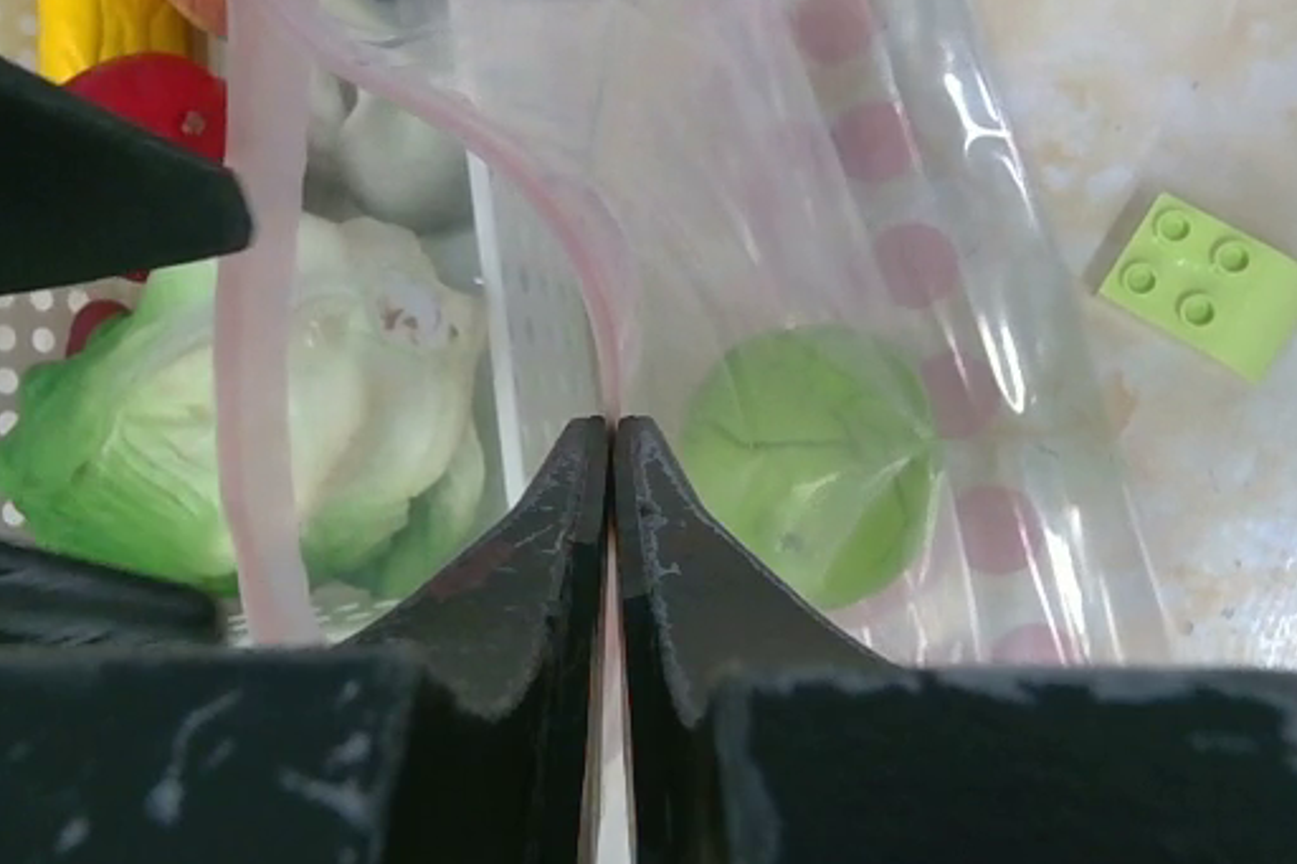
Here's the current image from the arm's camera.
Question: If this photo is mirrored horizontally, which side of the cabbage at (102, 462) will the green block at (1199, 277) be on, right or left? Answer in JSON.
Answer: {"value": "left"}

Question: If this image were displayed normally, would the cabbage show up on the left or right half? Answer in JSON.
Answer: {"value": "left"}

